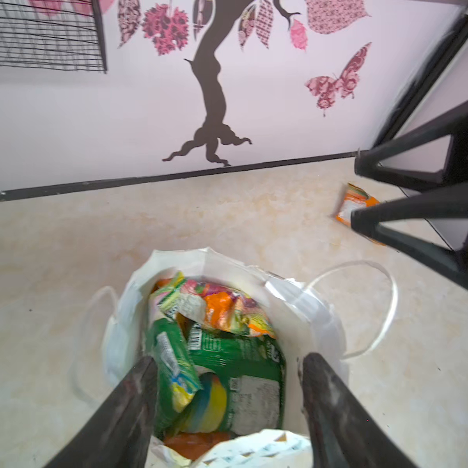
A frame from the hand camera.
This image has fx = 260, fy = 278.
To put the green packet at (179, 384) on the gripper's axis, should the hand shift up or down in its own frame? Down.
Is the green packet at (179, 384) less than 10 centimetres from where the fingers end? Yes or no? No.
